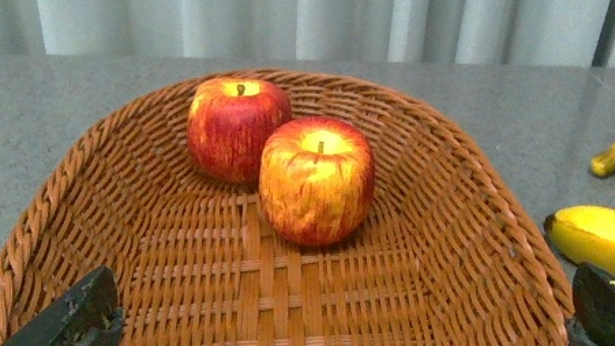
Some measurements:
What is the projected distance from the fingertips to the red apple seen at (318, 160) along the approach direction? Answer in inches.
6.9

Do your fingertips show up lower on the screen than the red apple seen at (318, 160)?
yes

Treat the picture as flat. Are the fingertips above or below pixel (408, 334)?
above

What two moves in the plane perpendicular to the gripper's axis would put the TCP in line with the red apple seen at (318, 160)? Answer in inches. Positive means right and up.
(0.4, -3.1)

